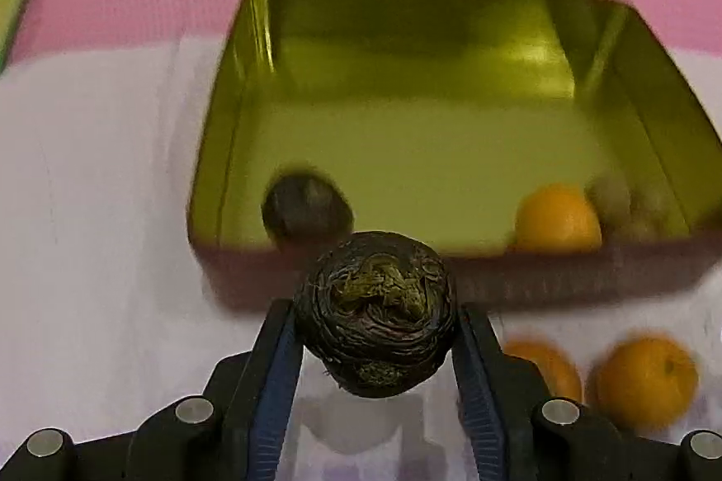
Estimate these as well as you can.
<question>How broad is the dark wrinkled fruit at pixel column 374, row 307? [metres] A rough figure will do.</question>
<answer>0.04 metres</answer>
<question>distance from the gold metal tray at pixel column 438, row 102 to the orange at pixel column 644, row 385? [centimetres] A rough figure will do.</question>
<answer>18 centimetres</answer>
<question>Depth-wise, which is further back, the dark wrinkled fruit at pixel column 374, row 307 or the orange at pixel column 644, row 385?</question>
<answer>the orange</answer>
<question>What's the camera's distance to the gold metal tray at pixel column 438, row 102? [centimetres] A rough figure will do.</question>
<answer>28 centimetres</answer>
